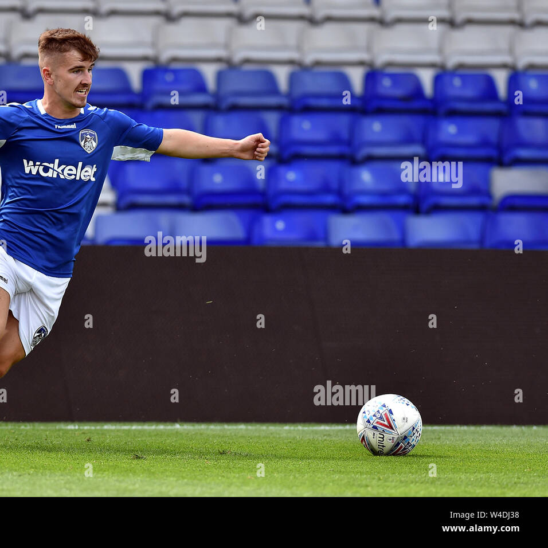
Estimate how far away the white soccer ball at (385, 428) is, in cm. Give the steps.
Edge pixels: (356, 424), (422, 424)
Physical span ~ 31.9 cm
Span in pixels = 422 - 356 = 66 px
Focal length ~ 1820 px
Depth = focal length * physical span / span in pixels = 1820 * 31.9 / 66 = 879.7 cm
